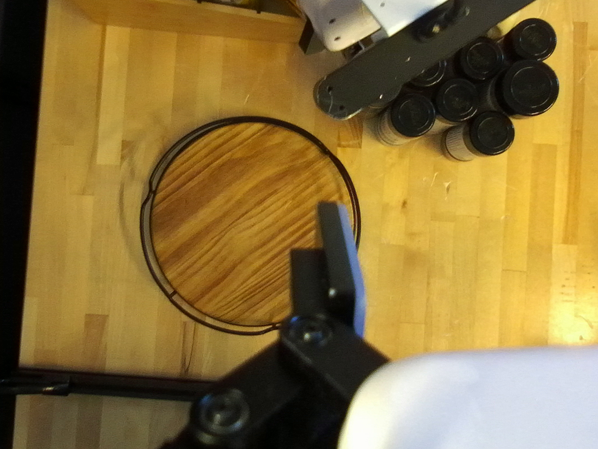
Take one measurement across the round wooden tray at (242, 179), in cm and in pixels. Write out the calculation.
Physical span ≈ 24.5 cm
Edge pixels: (169, 298), (314, 136)
Span in the image = √((314 - 169)² + (298 - 136)²) = 217 px
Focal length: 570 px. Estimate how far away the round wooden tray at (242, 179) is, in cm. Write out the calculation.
Depth = focal length × physical span / span in the image = 570 × 24.5 / 217 = 64.4 cm
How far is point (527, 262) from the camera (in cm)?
66.6
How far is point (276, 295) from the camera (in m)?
0.644
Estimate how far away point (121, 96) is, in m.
0.679
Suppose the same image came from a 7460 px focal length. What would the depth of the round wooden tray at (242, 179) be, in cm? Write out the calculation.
Depth = focal length × physical span / span in the image = 7460 × 24.5 / 217 = 842.3 cm
